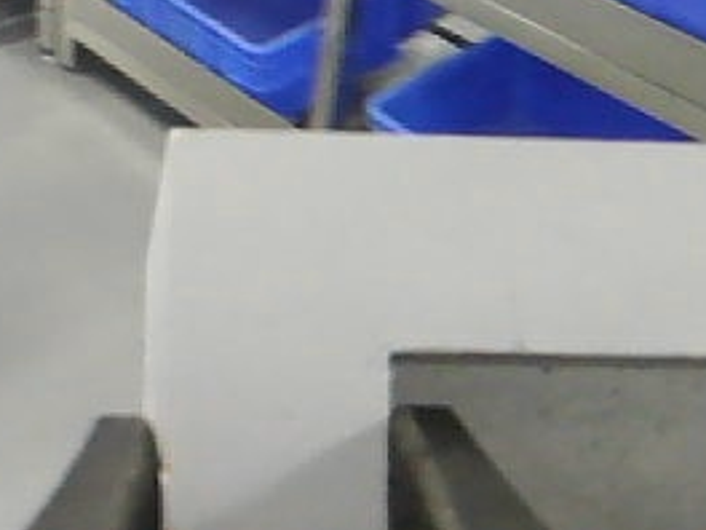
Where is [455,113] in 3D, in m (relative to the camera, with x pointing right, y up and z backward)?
(0.146, 0.215, -1.885)

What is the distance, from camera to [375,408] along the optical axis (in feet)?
0.405

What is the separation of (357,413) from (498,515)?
2.6 centimetres

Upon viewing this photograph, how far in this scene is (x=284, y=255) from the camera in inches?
4.93

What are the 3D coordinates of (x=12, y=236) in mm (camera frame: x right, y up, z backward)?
(-499, 40, -1905)

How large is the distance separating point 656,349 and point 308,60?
1.834 meters

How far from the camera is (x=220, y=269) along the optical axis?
0.123 metres

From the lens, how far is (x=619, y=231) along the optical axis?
0.132m

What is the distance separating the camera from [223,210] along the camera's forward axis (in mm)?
125

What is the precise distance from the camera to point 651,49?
1.434m

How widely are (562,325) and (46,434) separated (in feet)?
5.038

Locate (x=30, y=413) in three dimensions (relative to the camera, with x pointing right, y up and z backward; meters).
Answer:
(-0.397, -0.183, -1.621)

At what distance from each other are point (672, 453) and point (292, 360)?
0.043 metres

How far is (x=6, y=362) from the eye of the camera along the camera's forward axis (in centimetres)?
169.1

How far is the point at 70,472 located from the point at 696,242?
0.215 feet

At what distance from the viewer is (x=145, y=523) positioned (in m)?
0.102

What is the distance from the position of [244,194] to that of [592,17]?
1.401 meters

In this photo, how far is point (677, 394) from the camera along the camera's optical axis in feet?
0.463
